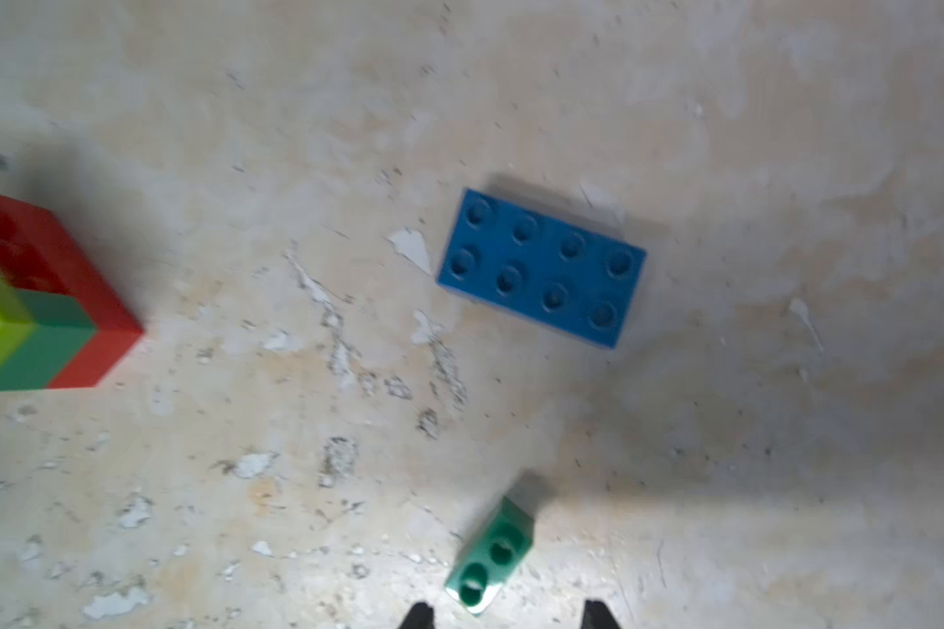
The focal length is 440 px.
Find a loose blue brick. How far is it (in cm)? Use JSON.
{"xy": [540, 265], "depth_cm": 14.1}
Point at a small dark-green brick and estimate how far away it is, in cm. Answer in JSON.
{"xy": [488, 555], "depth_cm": 14.2}
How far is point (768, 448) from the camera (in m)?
0.155
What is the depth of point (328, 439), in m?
0.169
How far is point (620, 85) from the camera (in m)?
0.157
